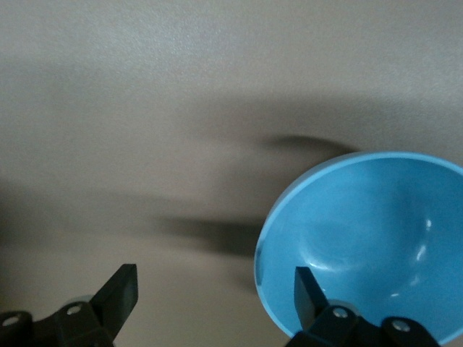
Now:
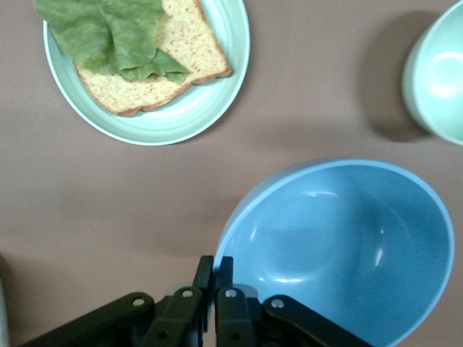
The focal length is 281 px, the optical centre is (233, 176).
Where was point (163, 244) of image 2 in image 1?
[222, 170]
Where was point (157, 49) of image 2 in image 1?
out of view
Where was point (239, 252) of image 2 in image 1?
moved
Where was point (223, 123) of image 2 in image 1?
out of view
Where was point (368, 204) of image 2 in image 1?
moved
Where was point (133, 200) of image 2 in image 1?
[177, 84]
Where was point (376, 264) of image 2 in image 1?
moved
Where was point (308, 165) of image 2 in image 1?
moved
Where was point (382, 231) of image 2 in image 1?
moved
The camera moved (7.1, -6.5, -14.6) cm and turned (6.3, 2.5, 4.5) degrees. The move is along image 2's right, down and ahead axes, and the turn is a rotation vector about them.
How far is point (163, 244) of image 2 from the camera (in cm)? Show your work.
Match in image 1: (222, 170)
Lens distortion: small
With the camera's turn undone = (222, 170) rotated by (-6.3, -2.5, -4.5) degrees = (210, 202)
Shift in x = 210 - 163 = 47 px
Pixels from centre = 210 - 233 = -23 px
Depth = (focal length * move right - pixels from centre * move ahead) / shift = (281 * 7.1 - (-23) * (-14.6)) / 47 = (1995.1 - 335.8) / 47 = 1659.3 / 47 = 35.3 cm
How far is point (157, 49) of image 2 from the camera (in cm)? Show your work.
Match in image 1: out of view, so can't triangulate
Depth by eye: about 26.9 cm
